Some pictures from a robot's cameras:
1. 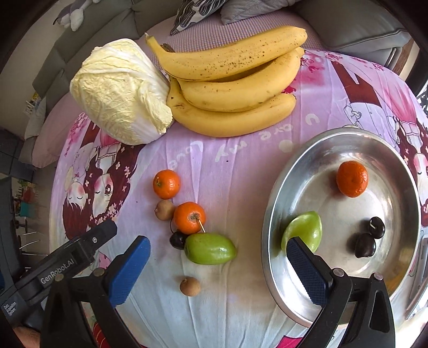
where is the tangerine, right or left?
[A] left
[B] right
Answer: B
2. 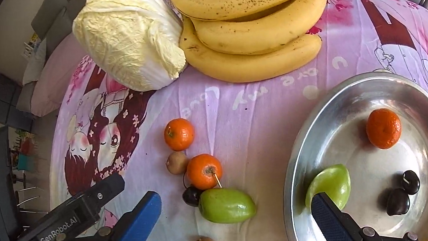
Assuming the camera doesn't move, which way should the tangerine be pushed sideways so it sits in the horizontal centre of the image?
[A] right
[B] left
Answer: B
